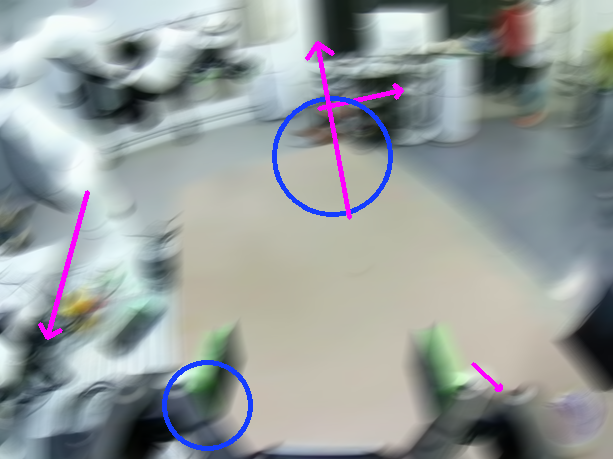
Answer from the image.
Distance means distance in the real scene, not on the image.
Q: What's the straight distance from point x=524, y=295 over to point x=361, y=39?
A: I get 435.2 centimeters.
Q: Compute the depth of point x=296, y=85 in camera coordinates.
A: About 404.6 centimeters from the camera.
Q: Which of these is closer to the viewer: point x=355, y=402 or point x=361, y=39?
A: Point x=355, y=402 is closest.
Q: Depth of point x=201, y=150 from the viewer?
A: Approximately 348.2 centimeters.
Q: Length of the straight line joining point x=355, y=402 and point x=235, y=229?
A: Around 47.4 centimeters, point to point.
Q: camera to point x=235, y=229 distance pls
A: About 76.8 centimeters from the camera.
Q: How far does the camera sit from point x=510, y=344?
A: About 42.2 centimeters.
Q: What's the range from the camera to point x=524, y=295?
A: Roughly 47.8 centimeters.
